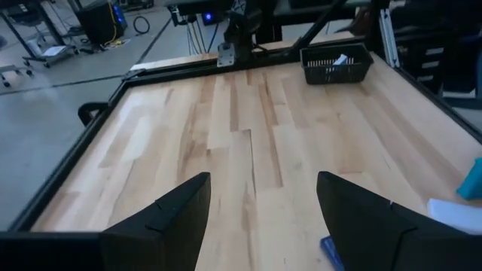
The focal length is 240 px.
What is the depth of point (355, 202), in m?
0.076
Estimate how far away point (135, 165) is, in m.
0.463
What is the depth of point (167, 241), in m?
0.060
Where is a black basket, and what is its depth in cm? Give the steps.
Pixel: (324, 72)
Endpoints: (303, 67), (372, 62)
Size in pixels = sqrt((372 - 303)^2 + (67 - 62)^2) = 69 px
Real size ≈ 14.6 cm
Depth = focal length * real size / size in pixels = 240 * 14.6 / 69 = 50.8 cm
